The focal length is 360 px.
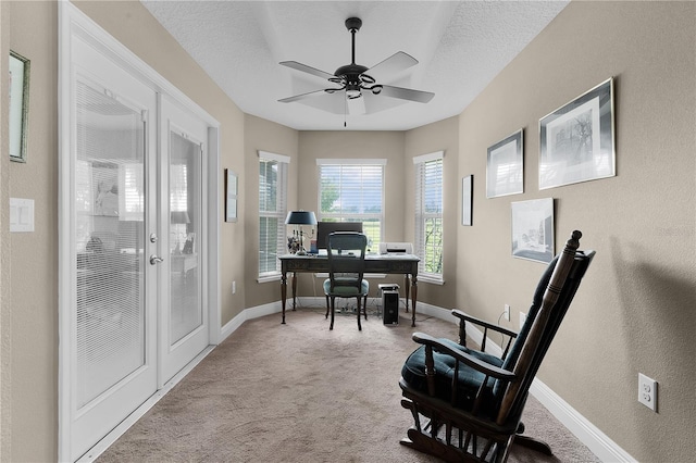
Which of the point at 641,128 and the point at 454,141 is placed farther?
the point at 454,141

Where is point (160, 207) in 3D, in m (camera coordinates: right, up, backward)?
(-1.27, 0.17, -2.43)

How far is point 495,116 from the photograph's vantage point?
3.25m

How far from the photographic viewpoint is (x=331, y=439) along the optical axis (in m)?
1.92

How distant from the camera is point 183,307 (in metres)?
2.91

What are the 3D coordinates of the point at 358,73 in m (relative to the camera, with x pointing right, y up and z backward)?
(0.07, 1.09, -2.46)

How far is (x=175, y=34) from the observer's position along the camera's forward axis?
8.21 ft

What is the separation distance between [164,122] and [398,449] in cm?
252

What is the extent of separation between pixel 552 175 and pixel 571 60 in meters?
0.68

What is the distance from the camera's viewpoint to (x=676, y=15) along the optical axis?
1.43 m

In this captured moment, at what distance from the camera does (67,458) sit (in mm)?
1589

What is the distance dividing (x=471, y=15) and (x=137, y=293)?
2762mm

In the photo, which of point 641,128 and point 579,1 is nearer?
point 641,128

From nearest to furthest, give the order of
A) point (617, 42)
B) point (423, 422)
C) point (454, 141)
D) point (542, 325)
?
point (542, 325) < point (617, 42) < point (423, 422) < point (454, 141)

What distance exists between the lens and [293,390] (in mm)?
2494

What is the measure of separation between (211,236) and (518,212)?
2.71 meters

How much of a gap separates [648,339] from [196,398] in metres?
2.54

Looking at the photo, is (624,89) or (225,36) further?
(225,36)

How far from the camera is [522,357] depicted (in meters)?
1.50

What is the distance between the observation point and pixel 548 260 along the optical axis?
2.34 metres

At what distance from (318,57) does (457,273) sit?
9.42ft

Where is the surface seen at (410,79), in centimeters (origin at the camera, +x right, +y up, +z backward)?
(59, 143, -337)

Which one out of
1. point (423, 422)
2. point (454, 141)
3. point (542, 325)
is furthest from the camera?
point (454, 141)
